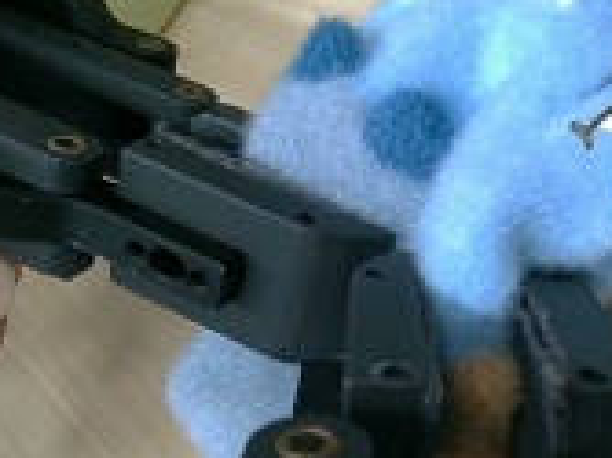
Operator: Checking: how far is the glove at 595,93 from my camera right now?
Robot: 91 mm
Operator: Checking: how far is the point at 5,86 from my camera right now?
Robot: 157 mm
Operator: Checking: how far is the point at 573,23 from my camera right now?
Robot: 95 mm
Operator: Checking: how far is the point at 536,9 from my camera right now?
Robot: 98 mm
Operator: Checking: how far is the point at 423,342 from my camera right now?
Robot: 76 mm
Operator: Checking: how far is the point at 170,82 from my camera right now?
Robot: 154 mm
